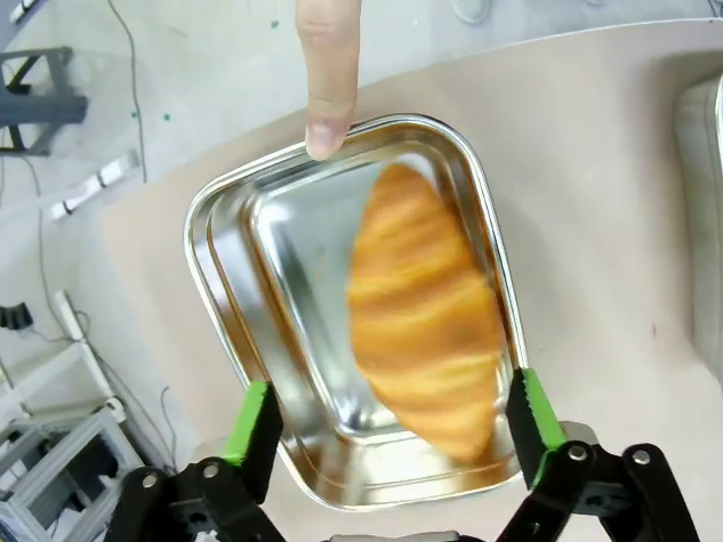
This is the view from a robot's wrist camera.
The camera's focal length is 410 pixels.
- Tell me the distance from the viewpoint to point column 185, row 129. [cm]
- The depth of point column 185, row 129 is 112.4 cm.
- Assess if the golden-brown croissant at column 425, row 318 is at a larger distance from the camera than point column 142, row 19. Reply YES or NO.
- NO.
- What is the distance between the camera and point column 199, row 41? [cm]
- In camera coordinates, point column 199, row 41 has a depth of 103.4 cm.
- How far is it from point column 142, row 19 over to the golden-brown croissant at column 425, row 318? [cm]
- In the real scene, point column 142, row 19 and the golden-brown croissant at column 425, row 318 are separated by 140.2 cm, point to point.
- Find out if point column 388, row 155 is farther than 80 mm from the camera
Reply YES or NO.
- YES.
